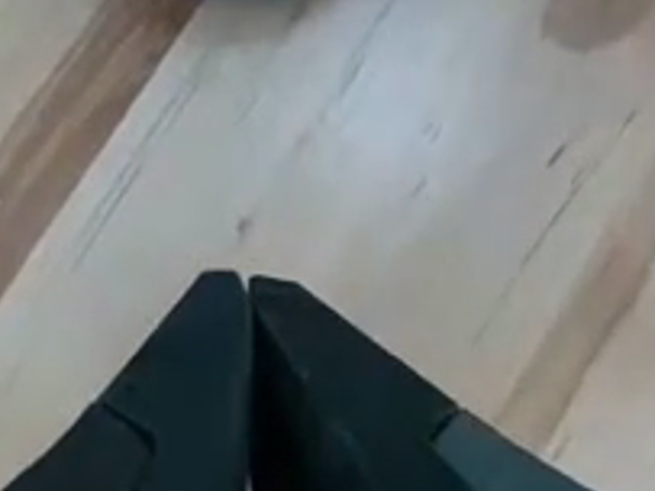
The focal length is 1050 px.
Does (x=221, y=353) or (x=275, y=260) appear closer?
(x=221, y=353)

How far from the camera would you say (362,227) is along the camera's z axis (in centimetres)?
19.6

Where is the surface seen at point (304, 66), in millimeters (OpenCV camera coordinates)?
(-5, -34, 198)

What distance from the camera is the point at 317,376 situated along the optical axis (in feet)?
0.269

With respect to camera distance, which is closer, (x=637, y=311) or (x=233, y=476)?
(x=233, y=476)

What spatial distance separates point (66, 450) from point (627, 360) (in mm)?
151

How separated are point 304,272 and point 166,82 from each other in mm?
44

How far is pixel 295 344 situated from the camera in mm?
87

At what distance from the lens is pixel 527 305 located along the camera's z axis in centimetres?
19.9

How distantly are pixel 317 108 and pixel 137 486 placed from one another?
141mm

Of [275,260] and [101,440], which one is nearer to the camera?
[101,440]

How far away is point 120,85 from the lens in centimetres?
19.3

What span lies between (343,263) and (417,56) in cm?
4.2

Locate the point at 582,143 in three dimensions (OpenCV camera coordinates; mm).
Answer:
(47, -19, 204)

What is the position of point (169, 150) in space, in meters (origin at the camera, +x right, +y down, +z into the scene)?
(-0.030, -0.018, 0.193)

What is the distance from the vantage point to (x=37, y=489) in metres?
0.062

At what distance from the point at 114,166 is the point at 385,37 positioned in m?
0.057

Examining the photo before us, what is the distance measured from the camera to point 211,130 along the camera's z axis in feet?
0.638

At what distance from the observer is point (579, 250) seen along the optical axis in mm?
202

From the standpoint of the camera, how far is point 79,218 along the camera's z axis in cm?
18.9

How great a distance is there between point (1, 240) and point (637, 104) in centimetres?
12.2
